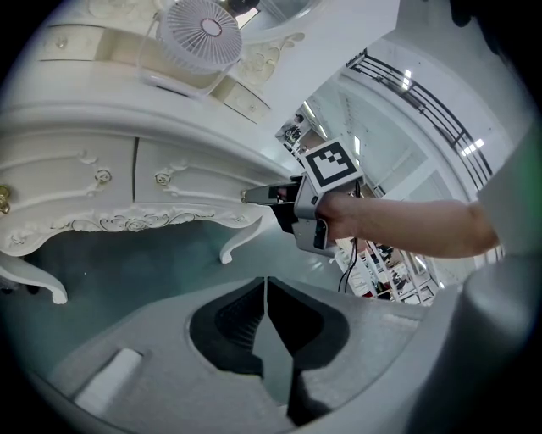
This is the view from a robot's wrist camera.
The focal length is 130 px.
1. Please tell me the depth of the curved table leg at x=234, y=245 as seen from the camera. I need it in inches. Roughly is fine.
The curved table leg at x=234, y=245 sits about 27 in away.
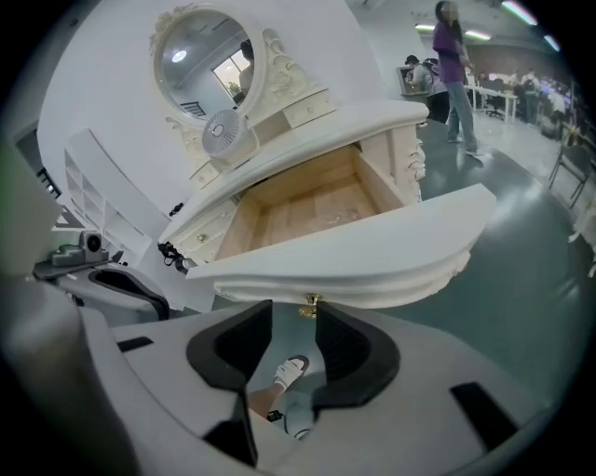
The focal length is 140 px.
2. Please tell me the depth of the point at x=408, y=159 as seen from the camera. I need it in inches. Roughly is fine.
The point at x=408, y=159 sits about 9 in away.
